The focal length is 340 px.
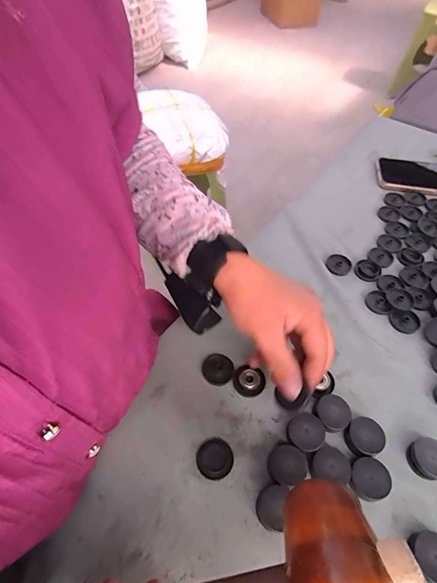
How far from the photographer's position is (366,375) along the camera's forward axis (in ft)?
1.195

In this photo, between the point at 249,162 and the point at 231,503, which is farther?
the point at 249,162

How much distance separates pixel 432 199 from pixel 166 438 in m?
0.528

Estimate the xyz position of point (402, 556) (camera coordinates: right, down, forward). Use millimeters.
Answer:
(92, 133, 172)

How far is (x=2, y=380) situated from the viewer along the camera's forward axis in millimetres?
178

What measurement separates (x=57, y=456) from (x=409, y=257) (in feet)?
1.514

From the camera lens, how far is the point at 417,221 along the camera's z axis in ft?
1.649

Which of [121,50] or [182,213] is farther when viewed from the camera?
[182,213]

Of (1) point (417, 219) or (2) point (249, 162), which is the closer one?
(1) point (417, 219)

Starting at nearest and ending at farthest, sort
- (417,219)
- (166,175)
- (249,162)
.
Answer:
(166,175) → (417,219) → (249,162)

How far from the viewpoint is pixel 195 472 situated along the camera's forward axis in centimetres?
30.4

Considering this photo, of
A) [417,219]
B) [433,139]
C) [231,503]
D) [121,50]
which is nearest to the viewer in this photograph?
[121,50]

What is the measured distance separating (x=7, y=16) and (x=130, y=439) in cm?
31.0

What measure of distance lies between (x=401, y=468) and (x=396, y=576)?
16.5cm

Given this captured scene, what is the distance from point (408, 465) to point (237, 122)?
228.9 cm

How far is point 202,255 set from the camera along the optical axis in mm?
328

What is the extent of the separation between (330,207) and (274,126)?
183.2cm

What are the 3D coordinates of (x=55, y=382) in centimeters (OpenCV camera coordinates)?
(-9.7, 5.4, 20.4)

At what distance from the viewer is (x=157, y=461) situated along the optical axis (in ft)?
1.007

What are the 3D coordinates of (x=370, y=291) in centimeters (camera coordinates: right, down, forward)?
(19.1, 0.0, 43.0)

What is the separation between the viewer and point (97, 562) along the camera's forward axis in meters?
0.264

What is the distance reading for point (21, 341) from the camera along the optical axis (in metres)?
0.183

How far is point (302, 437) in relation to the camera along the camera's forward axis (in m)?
0.313
